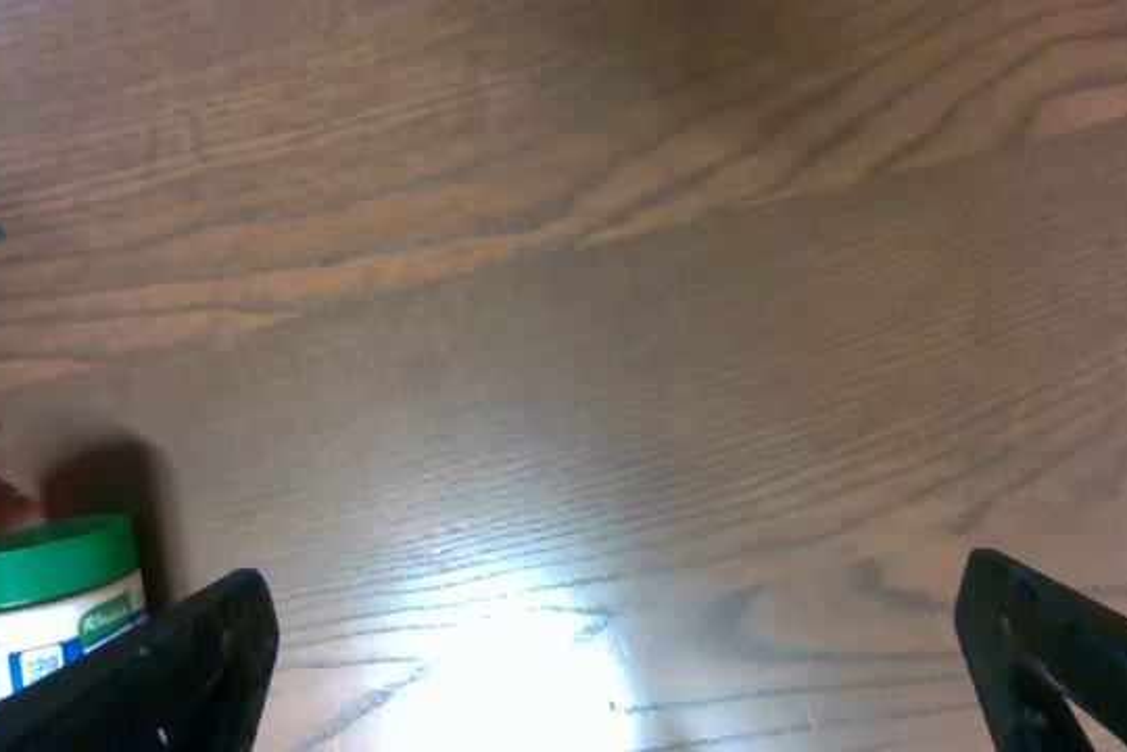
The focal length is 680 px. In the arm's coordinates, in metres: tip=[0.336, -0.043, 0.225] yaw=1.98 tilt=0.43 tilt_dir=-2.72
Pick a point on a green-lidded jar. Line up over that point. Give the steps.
Green-lidded jar: pixel (44, 583)
Going straight down, the gripper lands at: (604, 447)
Error right in the image: about -0.229 m
Error up in the image: about -0.053 m
Image right, in the arm's axes = (cos(yaw), sin(yaw)) = (cos(1.98), sin(1.98)) = (-0.398, 0.917)
Image up, in the arm's axes = (-sin(yaw), cos(yaw)) = (-0.917, -0.398)
Move = error right * image right + error up * image up = -0.229 * (-0.398, 0.917) + (-0.053) * (-0.917, -0.398) = (0.140, -0.189) m
Goal = tip + move = (0.336, -0.043) + (0.140, -0.189) = (0.476, -0.232) m
Distance to move = sqrt(0.140^2 + (-0.189)^2) = 0.235 m
Lined up before the move (within 0.02 m)? 0.235 >= 0.02, so no
